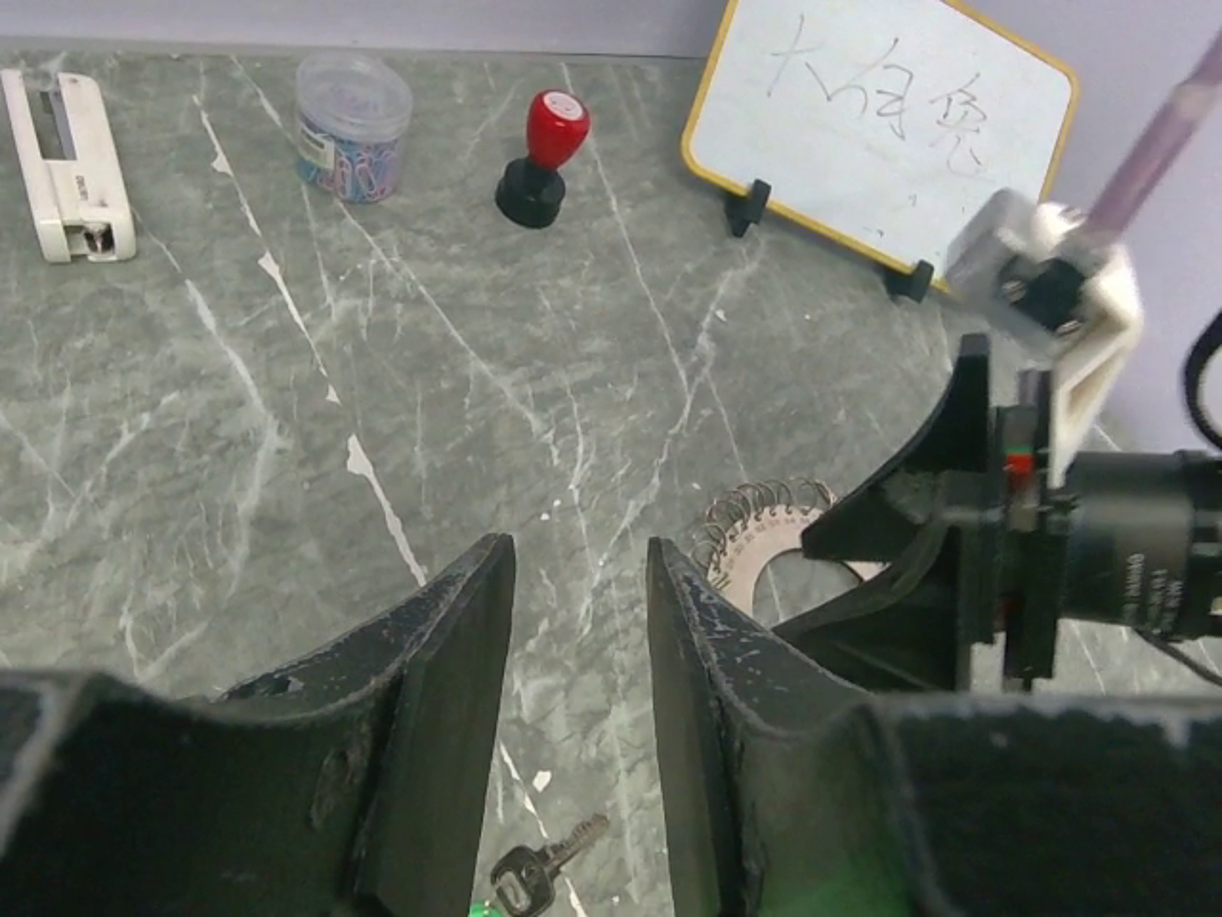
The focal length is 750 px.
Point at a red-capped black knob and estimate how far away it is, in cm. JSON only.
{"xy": [558, 123], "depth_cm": 41.5}
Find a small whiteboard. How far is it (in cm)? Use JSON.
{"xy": [884, 113], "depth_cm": 56.0}
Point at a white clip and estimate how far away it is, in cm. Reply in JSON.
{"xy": [73, 190], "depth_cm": 32.7}
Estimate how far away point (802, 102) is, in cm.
54.4
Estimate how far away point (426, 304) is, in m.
0.407
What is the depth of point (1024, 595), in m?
0.230
